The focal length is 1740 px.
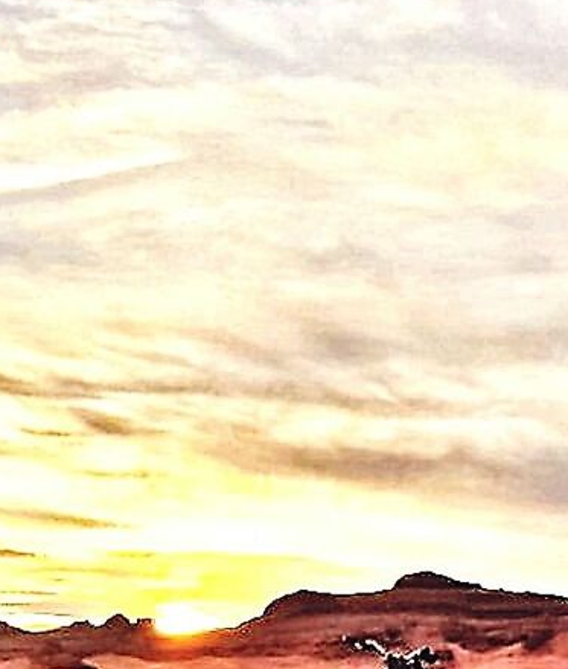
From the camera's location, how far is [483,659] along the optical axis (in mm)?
71114

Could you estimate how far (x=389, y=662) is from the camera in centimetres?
1823

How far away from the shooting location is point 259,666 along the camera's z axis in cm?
7623

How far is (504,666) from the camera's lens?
65970 millimetres

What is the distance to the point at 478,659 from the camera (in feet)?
233
